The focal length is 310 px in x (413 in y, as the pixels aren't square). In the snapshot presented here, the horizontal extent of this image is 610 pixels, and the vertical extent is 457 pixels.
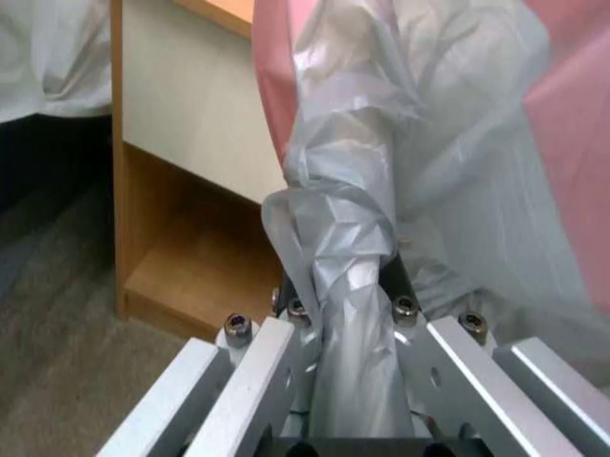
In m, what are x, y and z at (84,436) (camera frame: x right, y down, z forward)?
(-0.312, 0.222, 0.434)

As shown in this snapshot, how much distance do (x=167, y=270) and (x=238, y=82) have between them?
341 millimetres

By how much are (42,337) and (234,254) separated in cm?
33.3

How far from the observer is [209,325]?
21.20 inches

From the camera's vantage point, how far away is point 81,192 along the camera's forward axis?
0.686 meters

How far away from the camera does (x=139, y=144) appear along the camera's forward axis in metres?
0.410

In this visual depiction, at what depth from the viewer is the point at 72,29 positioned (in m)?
0.366

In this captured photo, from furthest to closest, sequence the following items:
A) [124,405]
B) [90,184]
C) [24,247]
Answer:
[90,184], [24,247], [124,405]

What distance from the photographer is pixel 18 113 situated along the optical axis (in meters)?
0.268

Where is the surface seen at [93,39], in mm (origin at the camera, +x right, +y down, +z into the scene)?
(-272, -181, 396)

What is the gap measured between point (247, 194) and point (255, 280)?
0.255 m

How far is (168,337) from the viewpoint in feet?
1.835

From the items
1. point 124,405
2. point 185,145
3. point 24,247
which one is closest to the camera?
point 185,145

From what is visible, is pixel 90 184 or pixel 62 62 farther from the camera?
pixel 90 184

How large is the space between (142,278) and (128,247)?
2.40 inches

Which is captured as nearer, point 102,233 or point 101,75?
point 101,75

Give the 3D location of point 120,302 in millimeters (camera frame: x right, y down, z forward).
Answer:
(-322, 99, 539)

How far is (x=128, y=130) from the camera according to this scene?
1.325ft

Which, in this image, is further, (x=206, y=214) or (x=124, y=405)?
(x=206, y=214)

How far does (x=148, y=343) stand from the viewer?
0.542 metres

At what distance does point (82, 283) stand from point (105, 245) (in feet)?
0.262

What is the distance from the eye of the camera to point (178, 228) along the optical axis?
0.656m

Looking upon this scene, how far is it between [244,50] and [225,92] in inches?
1.76
